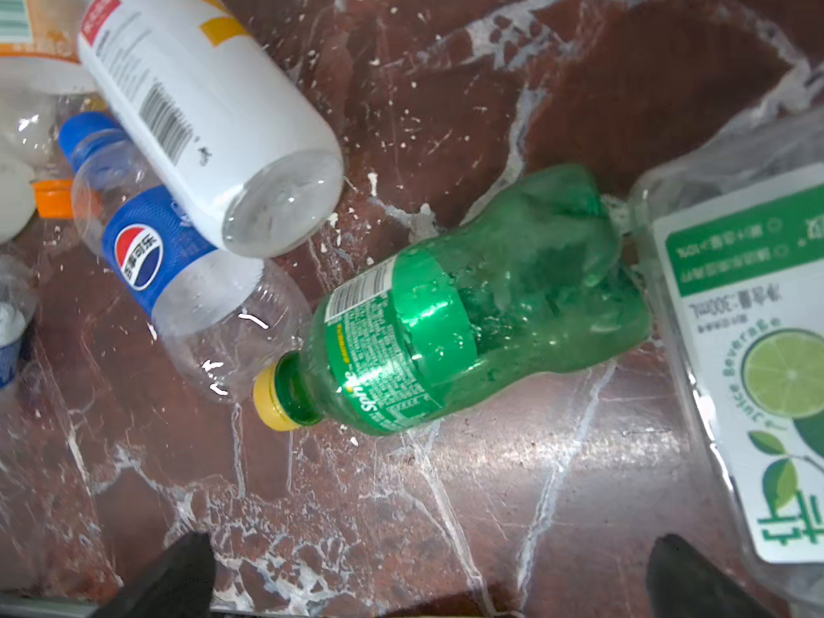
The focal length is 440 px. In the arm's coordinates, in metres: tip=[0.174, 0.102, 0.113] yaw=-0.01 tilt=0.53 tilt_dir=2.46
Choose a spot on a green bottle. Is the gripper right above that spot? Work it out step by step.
Green bottle: at (508, 299)
Where the gripper would land: (531, 391)
Gap right in the picture: about 0.004 m
Gap up in the picture: about 0.044 m
Picture right, in the arm's axes = (cos(yaw), sin(yaw)) = (cos(-0.01), sin(-0.01)) = (1.000, -0.010)
Picture up, in the arm's axes = (-sin(yaw), cos(yaw)) = (0.010, 1.000)
Move = gap right * picture right + gap up * picture up = 0.004 * (1.000, -0.010) + 0.044 * (0.010, 1.000) = (0.004, 0.044) m
Target = tip + move = (0.174, 0.102) + (0.004, 0.044) = (0.178, 0.146) m
Length of the move = sqrt(0.004^2 + 0.044^2) = 0.044 m
Lined up (within 0.02 m)? 0.044 >= 0.02, so no
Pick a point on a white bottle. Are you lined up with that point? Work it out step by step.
White bottle: at (241, 149)
Where the gripper would land: (531, 391)
Gap right in the picture: about -0.090 m
Gap up in the picture: about 0.090 m
Picture right, in the arm's axes = (cos(yaw), sin(yaw)) = (cos(-0.01), sin(-0.01)) = (1.000, -0.010)
Picture up, in the arm's axes = (-sin(yaw), cos(yaw)) = (0.010, 1.000)
Move = gap right * picture right + gap up * picture up = -0.090 * (1.000, -0.010) + 0.090 * (0.010, 1.000) = (-0.089, 0.091) m
Target = tip + move = (0.174, 0.102) + (-0.089, 0.091) = (0.085, 0.193) m
Length of the move = sqrt((-0.089)^2 + 0.091^2) = 0.127 m
Lined up (within 0.02 m)? 0.127 >= 0.02, so no
